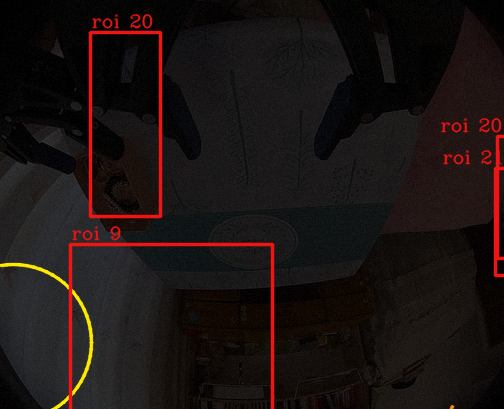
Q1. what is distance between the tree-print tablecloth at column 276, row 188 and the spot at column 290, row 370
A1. approx. 59.3 inches

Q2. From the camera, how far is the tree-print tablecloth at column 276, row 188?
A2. approx. 12.9 inches

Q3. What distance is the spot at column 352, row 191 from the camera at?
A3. approx. 13.2 inches

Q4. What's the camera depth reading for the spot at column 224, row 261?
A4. approx. 19.0 inches

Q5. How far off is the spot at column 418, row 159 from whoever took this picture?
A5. approx. 16.2 inches

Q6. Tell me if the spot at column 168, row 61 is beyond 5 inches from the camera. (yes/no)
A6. yes

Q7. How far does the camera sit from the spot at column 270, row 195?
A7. approx. 13.3 inches

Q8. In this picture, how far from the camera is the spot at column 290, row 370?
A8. approx. 43.6 inches

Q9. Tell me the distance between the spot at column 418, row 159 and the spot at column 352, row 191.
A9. approx. 13.1 inches

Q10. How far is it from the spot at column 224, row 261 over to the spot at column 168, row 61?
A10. approx. 17.6 inches

